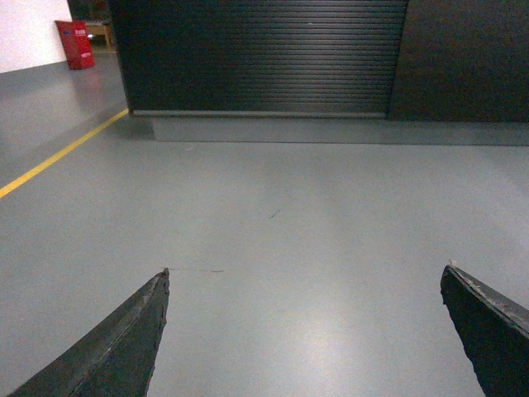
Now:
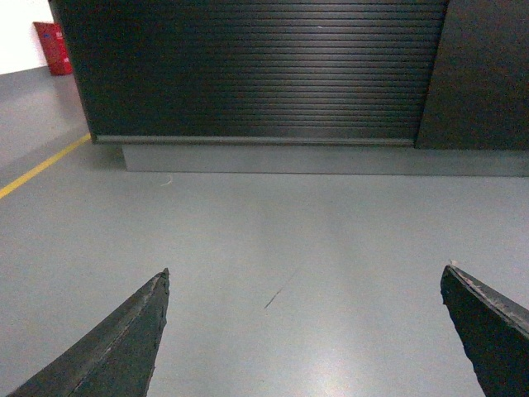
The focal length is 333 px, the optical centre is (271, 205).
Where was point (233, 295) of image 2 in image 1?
[245, 236]
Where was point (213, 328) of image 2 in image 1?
[230, 255]
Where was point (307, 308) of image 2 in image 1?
[304, 243]
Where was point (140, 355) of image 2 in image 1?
on the gripper
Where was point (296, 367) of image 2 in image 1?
[295, 279]
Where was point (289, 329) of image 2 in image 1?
[290, 256]
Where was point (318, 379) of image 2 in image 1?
[311, 285]
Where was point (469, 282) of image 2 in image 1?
on the gripper
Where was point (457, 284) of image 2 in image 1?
on the gripper
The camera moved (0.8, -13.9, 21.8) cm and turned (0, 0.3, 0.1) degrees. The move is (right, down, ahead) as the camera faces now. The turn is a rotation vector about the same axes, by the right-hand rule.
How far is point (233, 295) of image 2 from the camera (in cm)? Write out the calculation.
Same point in image 1: (245, 236)
Lens distortion: small
Corrected for the turn = (245, 236) rotated by (0, -0.3, -0.1) degrees = (243, 236)
Parallax in y = 236 - 295 = -59 px
Pixels from centre = 236 - 205 = 31 px
Depth = (focal length * move down - pixels from centre * move ahead) / parallax = (333 * (-13.9) - 31 * 21.8) / (-59) = (-4628.7 - 675.8) / (-59) = -5304.5 / (-59) = 89.9 cm
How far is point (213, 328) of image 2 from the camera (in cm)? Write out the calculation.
Same point in image 1: (230, 255)
Lens distortion: small
Corrected for the turn = (230, 255) rotated by (0, -0.3, -0.1) degrees = (228, 255)
Parallax in y = 255 - 328 = -73 px
Pixels from centre = 255 - 205 = 50 px
Depth = (focal length * move down - pixels from centre * move ahead) / parallax = (333 * (-13.9) - 50 * 21.8) / (-73) = (-4628.7 - 1090) / (-73) = -5718.7 / (-73) = 78.3 cm
